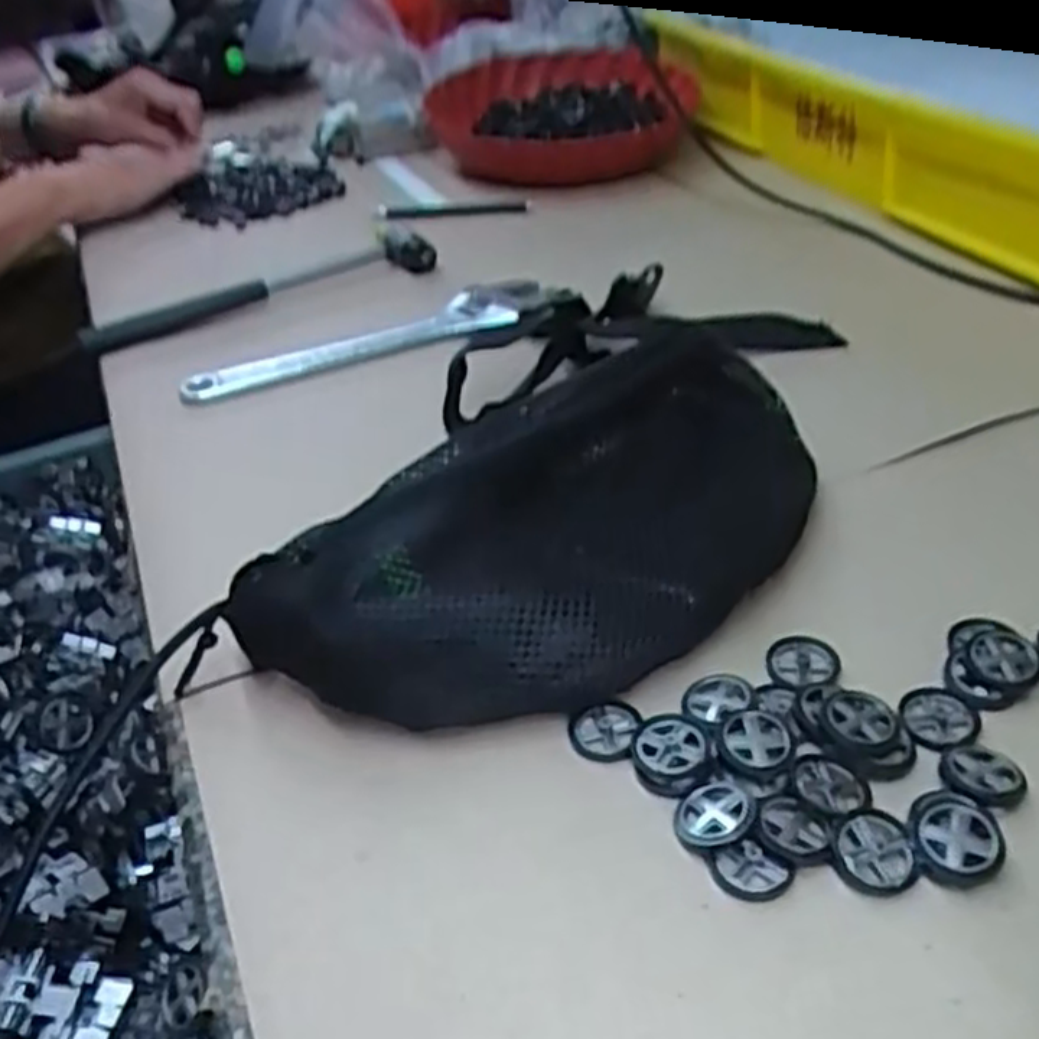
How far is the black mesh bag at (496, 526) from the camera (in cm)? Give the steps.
Endpoints: (786, 313), (410, 730)
Real size ≈ 23.2 cm
Size in the image = √((786 − 410)² + (730 − 313)²) = 561 px
Focal length ≈ 1030 px
Distance from the camera = focal length × real size ÷ size in the image = 1030 × 23.2 ÷ 561 = 42.6 cm
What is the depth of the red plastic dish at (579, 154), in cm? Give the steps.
Endpoints: (428, 124), (699, 101)
Real size ≈ 26.5 cm
Size in the image = √((699 − 428)² + (124 − 101)²) = 272 px
Distance from the camera = focal length × real size ÷ size in the image = 1030 × 26.5 ÷ 272 = 100.3 cm
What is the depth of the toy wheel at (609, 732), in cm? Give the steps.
Endpoints: (567, 724), (641, 724)
Real size ≈ 2.7 cm
Size in the image = 641 − 567 = 74 px
Distance from the camera = focal length × real size ÷ size in the image = 1030 × 2.7 ÷ 74 = 37.6 cm
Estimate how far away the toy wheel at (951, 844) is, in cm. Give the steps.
Endpoints: (956, 793), (956, 887)
Real size ≈ 3.0 cm
Size in the image = 887 − 793 = 94 px
Distance from the camera = focal length × real size ÷ size in the image = 1030 × 3.0 ÷ 94 = 32.9 cm
